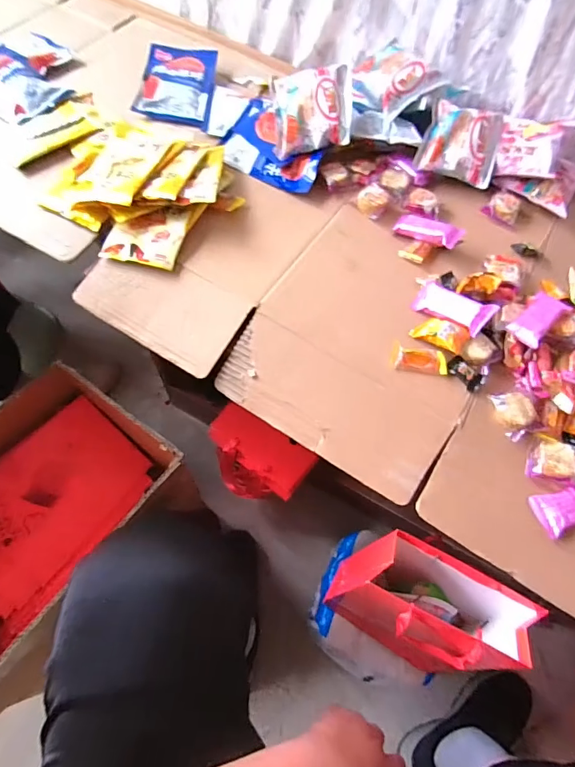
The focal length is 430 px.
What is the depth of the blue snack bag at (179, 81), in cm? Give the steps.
Endpoints: (183, 48), (168, 122)
True span: about 12.6 cm
Apparent span = sqrt((183 - 168)^2 + (122 - 48)^2) = 76 px
Distance = focal length * true span / apparent span = 430 * 12.6 / 76 = 71.3 cm
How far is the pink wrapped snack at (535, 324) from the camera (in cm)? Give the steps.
Endpoints: (556, 299), (518, 340)
True span: about 7.1 cm
Apparent span = sqrt((556 - 518)^2 + (340 - 299)^2) = 56 px
Distance = focal length * true span / apparent span = 430 * 7.1 / 56 = 54.5 cm
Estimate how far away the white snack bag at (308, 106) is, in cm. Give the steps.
Endpoints: (310, 68), (310, 152)
True span: about 12.5 cm
Apparent span = 152 - 68 = 84 px
Distance = focal length * true span / apparent span = 430 * 12.5 / 84 = 64.0 cm
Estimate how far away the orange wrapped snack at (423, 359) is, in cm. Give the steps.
Endpoints: (394, 358), (447, 363)
True span: about 6.5 cm
Apparent span = sqrt((447 - 394)^2 + (363 - 358)^2) = 53 px
Distance = focal length * true span / apparent span = 430 * 6.5 / 53 = 52.7 cm
